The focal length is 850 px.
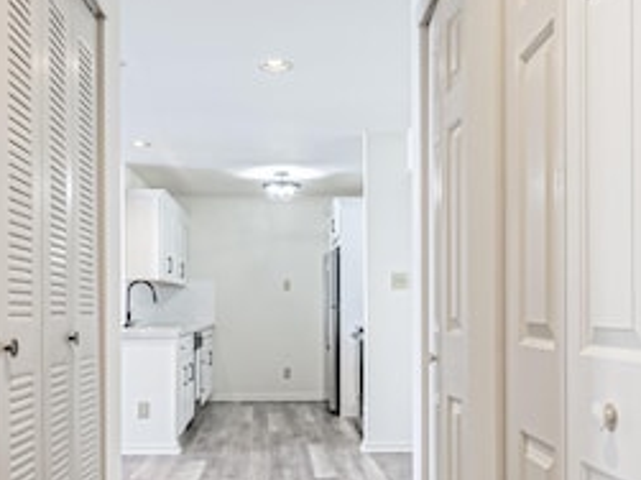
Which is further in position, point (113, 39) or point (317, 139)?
point (317, 139)

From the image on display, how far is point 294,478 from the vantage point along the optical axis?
17.4ft

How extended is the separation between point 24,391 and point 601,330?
3.97ft

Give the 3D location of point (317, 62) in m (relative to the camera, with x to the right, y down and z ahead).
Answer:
(-0.02, -0.93, 4.56)

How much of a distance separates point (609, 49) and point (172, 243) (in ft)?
23.3

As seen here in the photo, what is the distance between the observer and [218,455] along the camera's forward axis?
615 cm

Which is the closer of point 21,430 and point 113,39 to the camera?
point 21,430

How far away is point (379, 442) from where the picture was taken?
20.7 ft

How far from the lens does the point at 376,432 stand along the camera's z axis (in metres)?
6.35

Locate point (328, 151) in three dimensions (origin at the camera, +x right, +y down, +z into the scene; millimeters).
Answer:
(56, -717, 7121)

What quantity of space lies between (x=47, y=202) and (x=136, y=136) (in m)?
4.47

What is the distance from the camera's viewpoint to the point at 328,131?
20.6 ft

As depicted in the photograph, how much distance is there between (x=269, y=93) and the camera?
5.20 meters

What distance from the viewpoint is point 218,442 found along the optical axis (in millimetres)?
6744

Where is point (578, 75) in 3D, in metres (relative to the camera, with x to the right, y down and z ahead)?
(0.41, -0.26, 1.39)

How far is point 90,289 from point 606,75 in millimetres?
1700

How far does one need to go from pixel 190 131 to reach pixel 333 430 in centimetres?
296

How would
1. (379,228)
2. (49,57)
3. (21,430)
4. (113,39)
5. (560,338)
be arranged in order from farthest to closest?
(379,228)
(113,39)
(49,57)
(21,430)
(560,338)

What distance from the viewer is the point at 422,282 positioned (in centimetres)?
286

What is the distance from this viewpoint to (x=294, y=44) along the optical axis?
425cm

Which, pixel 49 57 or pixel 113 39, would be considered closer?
pixel 49 57

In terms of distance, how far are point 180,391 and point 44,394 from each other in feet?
15.4

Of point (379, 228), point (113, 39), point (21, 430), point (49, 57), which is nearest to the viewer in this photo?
point (21, 430)
